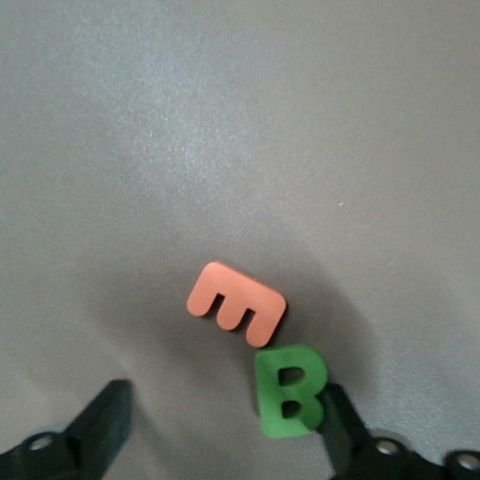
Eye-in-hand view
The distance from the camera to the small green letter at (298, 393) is 0.142 m.
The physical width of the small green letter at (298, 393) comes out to 0.023 m.
